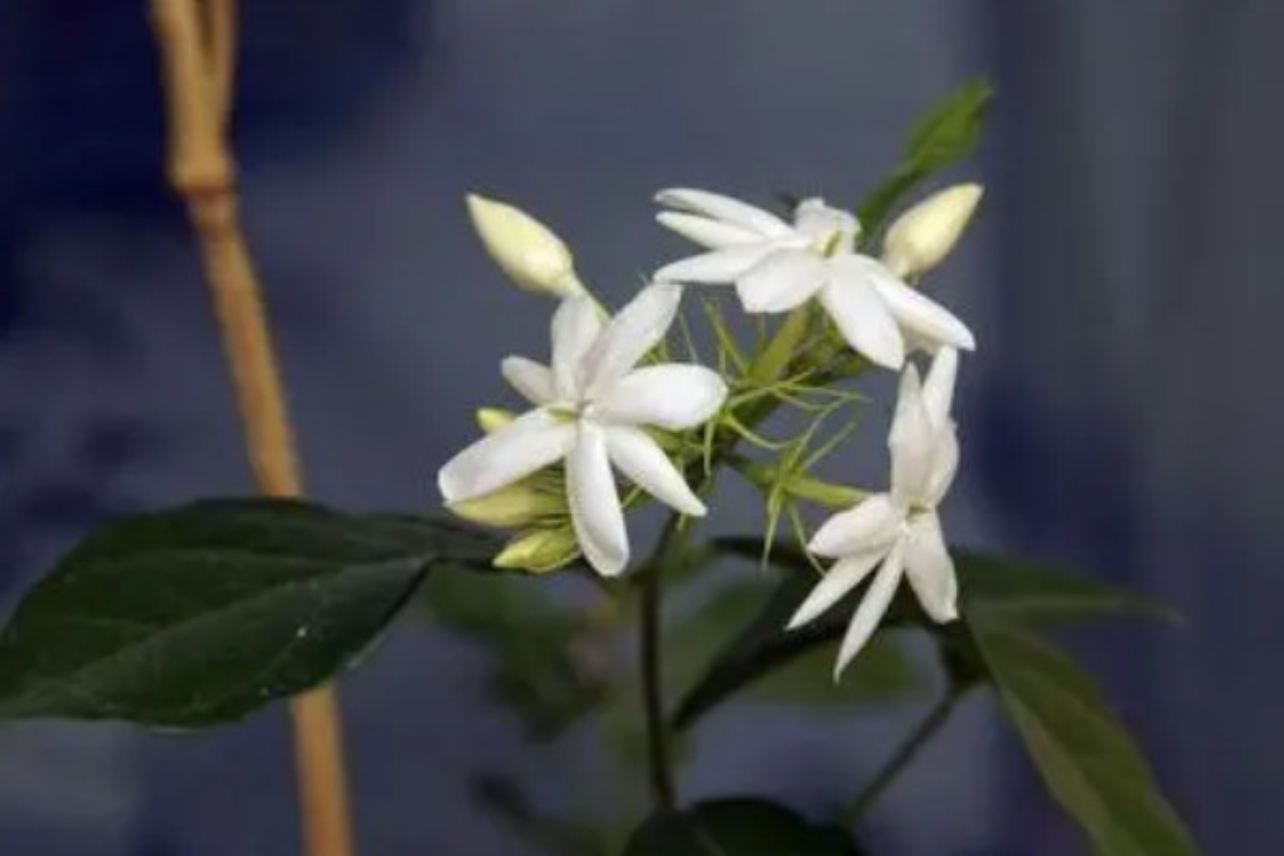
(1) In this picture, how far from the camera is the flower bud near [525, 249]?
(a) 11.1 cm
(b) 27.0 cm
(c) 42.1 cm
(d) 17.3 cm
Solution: c
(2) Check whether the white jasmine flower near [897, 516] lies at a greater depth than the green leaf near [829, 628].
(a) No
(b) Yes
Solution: a
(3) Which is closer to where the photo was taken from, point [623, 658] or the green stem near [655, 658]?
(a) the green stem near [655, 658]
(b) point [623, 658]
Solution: a
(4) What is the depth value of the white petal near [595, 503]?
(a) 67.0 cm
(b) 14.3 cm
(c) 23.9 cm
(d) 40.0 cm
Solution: d
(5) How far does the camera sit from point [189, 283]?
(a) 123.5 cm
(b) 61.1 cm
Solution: b
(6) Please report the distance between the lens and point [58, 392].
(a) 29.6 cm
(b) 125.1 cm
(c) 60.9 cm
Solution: c
